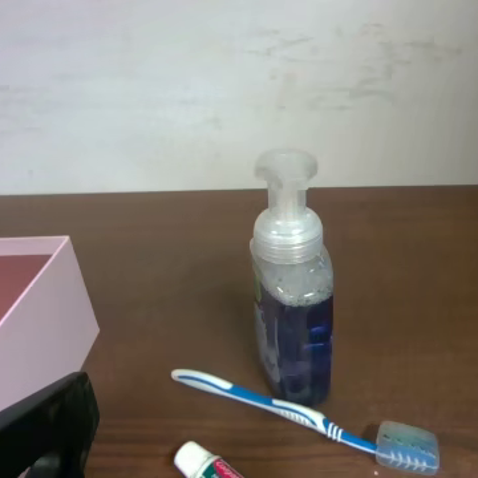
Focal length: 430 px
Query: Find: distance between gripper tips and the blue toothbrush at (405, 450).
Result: My estimate: 18.9 centimetres.
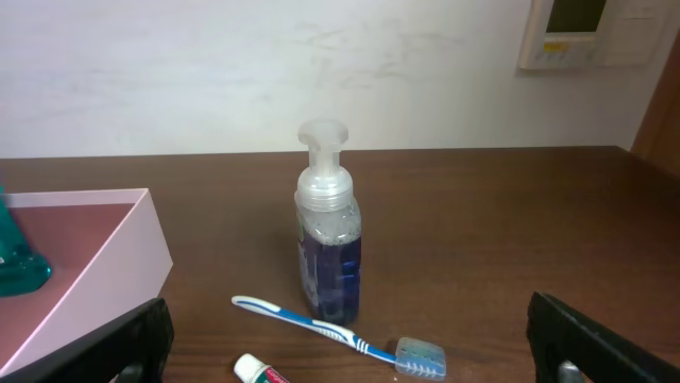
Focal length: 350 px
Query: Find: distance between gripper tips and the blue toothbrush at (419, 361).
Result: My estimate: 18.7 centimetres.
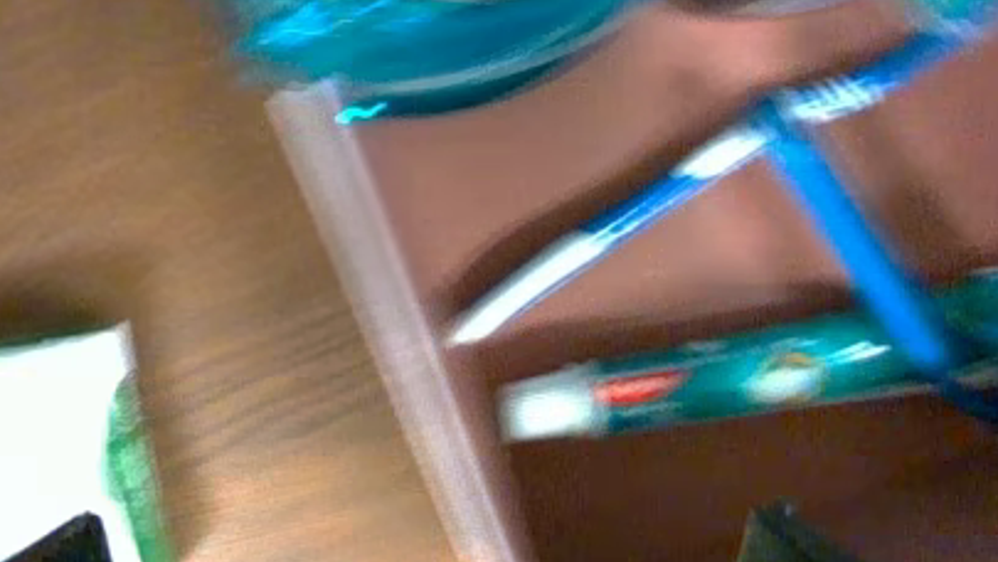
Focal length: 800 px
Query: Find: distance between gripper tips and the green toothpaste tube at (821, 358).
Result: My estimate: 16.7 centimetres.
